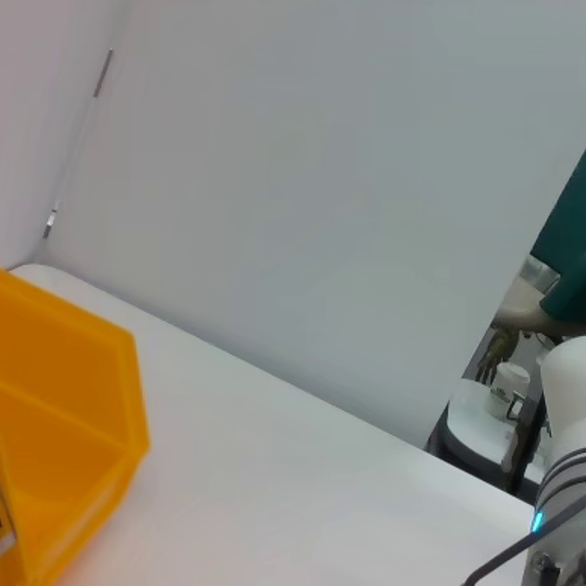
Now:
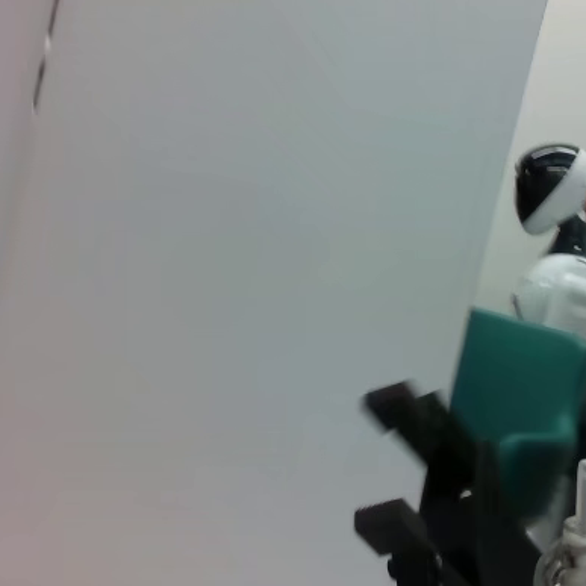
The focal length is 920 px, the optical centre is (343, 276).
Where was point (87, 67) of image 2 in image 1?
out of view
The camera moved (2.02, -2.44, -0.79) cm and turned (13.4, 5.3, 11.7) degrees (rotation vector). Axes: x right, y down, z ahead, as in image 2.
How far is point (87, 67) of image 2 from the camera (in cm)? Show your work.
Same point in image 1: out of view, so can't triangulate
Estimated depth ≈ 77.5 cm
